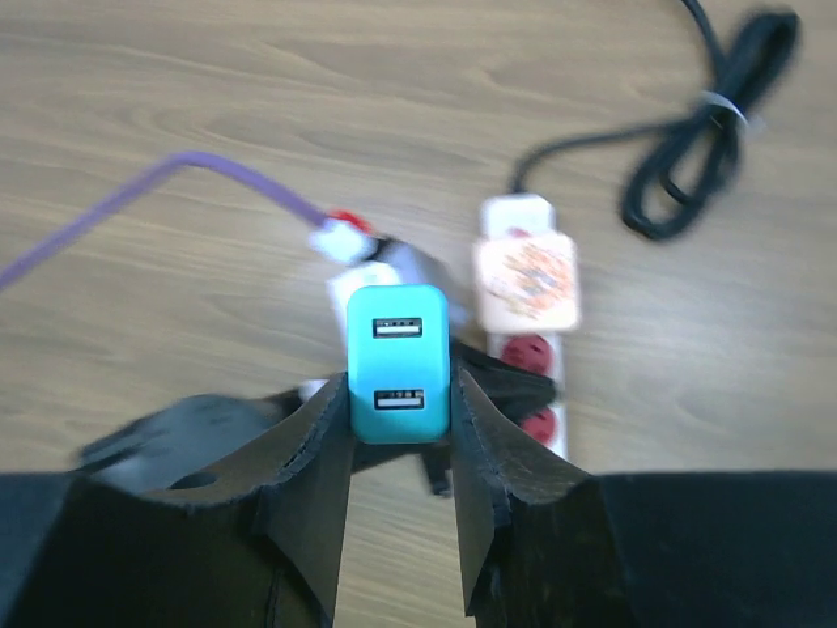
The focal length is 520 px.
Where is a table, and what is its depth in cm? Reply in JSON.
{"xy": [196, 79], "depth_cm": 43.0}
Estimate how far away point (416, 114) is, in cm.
39.7
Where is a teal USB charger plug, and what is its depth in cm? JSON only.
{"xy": [398, 343], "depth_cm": 13.0}
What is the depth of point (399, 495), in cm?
39.0
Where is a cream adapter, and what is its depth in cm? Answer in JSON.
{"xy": [526, 284], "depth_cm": 28.8}
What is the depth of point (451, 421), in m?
0.14
